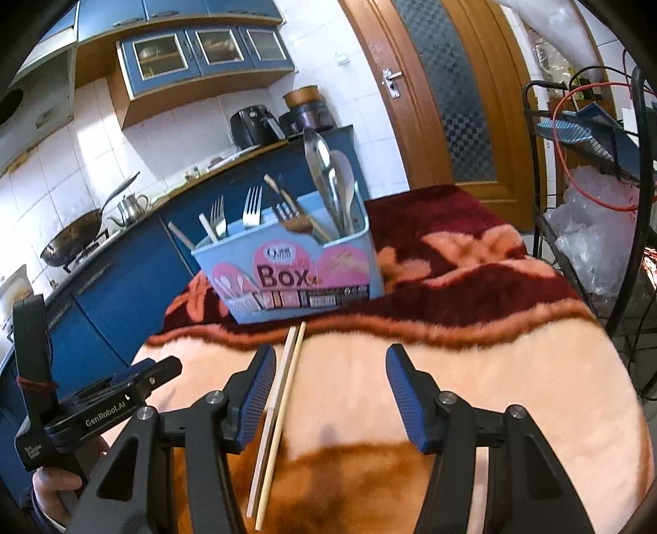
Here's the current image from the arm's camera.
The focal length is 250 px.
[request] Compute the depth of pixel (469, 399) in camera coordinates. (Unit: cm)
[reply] 12.9 centimeters
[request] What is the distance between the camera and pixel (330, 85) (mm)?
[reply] 1210 millimeters
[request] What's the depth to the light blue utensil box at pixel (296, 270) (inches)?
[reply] 9.3 inches
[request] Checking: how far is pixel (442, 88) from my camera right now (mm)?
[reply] 883 millimeters
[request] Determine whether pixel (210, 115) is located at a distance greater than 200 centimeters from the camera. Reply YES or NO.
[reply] NO
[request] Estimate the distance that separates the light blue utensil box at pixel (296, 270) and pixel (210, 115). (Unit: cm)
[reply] 149.1 centimeters
